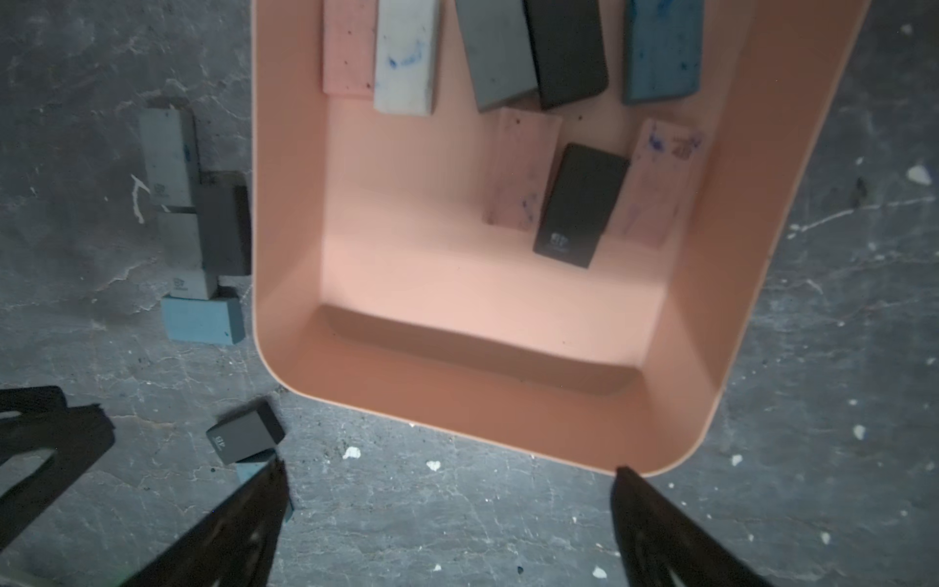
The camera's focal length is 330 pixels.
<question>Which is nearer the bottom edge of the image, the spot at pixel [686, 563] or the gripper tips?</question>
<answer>the spot at pixel [686, 563]</answer>
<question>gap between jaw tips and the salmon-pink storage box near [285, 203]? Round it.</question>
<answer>13 centimetres</answer>
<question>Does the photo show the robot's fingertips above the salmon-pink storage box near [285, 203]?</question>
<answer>no</answer>
